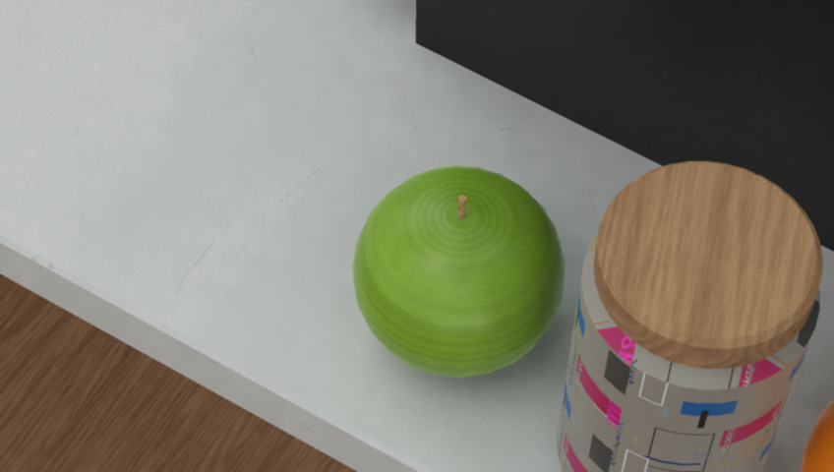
**What's the camera's distance to the point at x=664, y=4?
Options: 60.9 centimetres | 199.0 centimetres | 110.1 centimetres**
60.9 centimetres

**What's the depth to the jar located at x=689, y=324?
Options: 91.3 centimetres | 48.9 centimetres**
48.9 centimetres

**The point at x=55, y=211 or the point at x=651, y=400: which one is farther away from the camera?
Options: the point at x=55, y=211 | the point at x=651, y=400**
the point at x=55, y=211

**Work out how far the point at x=567, y=144 is from the camera's viewpoint.
Options: 68.2 centimetres | 274.6 centimetres | 550.8 centimetres | 136.9 centimetres**
68.2 centimetres

**Determine whether the point at x=489, y=207 is positioned at a distance of less than 80 centimetres from the camera.
Options: Yes | No**
Yes

**the depth at the point at x=547, y=254?
Options: 58.9 centimetres | 33.1 centimetres**
58.9 centimetres

